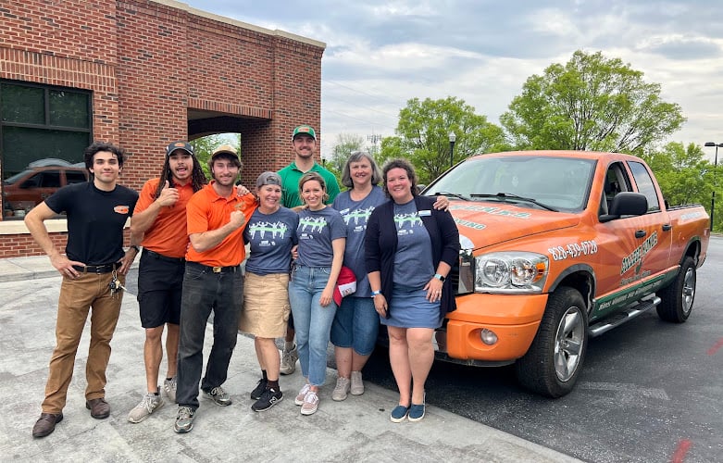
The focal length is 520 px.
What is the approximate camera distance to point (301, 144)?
13.7 feet

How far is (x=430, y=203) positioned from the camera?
11.3ft

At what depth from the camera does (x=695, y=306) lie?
7.16 m

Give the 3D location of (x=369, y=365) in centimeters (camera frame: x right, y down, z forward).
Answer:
(7, 118, 461)

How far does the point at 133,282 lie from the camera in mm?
8141

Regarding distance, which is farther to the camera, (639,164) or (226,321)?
(639,164)

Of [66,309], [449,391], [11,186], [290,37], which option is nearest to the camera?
[66,309]

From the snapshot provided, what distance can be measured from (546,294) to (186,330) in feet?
7.77

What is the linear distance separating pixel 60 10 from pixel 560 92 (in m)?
26.3

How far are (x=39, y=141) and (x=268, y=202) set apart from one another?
27.8 ft

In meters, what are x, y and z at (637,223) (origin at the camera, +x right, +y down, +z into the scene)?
(2.55, -0.07, 4.85)

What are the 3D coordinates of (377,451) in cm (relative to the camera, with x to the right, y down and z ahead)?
(9, 126, 302)

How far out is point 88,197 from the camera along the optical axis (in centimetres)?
332

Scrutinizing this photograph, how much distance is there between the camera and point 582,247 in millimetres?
3893

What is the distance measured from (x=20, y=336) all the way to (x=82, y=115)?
253 inches

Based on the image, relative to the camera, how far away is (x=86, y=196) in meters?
3.32

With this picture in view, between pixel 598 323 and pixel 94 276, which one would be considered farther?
pixel 598 323

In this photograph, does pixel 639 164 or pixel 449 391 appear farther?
pixel 639 164

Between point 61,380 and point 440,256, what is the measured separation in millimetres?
2562

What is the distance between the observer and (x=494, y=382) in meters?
4.19

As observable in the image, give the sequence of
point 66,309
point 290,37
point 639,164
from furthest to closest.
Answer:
point 290,37 → point 639,164 → point 66,309

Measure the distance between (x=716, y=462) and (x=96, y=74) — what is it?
1111 cm

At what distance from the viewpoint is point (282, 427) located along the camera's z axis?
3342mm
